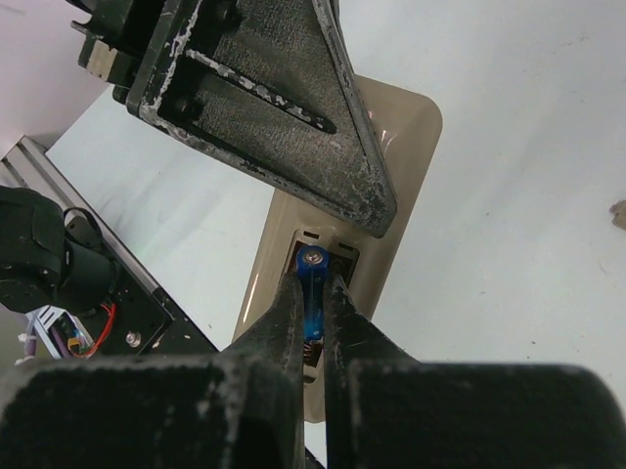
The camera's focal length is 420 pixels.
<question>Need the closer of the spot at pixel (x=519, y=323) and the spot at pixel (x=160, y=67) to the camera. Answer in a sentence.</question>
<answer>The spot at pixel (x=160, y=67) is nearer.</answer>
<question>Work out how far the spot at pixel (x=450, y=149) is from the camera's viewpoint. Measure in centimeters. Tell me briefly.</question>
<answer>Estimated at 37.9 centimeters.</answer>
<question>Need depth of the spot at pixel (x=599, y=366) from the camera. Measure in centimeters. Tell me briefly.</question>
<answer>Looks like 28.0 centimeters.</answer>
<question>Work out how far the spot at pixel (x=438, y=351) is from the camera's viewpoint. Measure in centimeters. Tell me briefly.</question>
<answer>Close to 31.8 centimeters.</answer>
